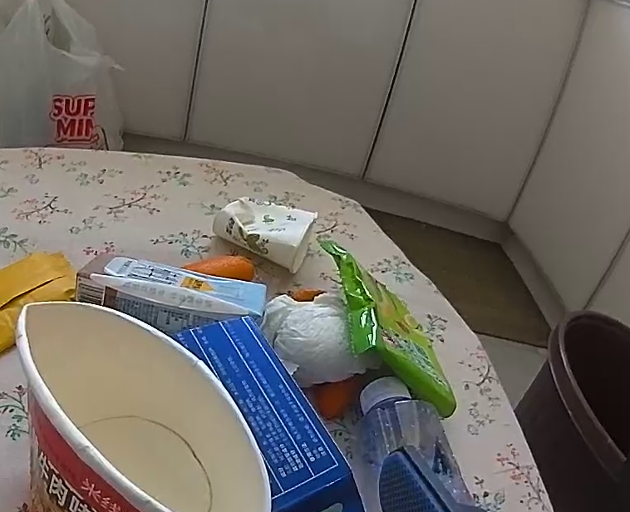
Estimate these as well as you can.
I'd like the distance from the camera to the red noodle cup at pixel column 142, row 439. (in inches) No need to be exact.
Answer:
Around 10 in
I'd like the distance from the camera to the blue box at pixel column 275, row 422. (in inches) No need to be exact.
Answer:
Around 10 in
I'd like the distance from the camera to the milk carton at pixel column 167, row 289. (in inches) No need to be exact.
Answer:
Around 12 in
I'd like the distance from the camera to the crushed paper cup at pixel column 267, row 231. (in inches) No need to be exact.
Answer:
Around 17 in
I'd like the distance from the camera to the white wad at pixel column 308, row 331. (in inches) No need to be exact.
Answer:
Around 13 in
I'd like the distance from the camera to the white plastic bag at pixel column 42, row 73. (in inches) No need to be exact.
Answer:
Around 30 in
